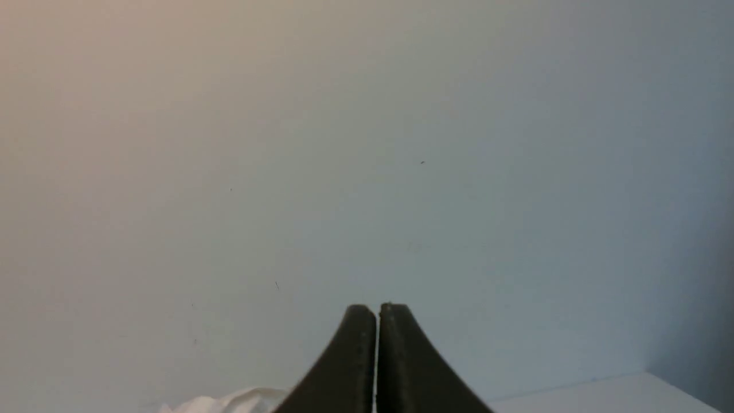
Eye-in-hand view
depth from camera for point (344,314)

808 mm

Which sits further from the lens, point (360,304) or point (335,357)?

Point (360,304)

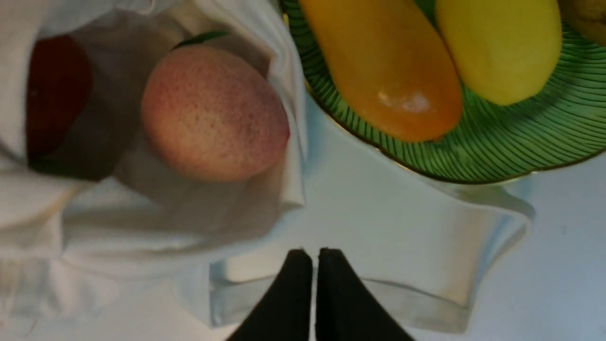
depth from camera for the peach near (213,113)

206 mm

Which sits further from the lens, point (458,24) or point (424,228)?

Point (424,228)

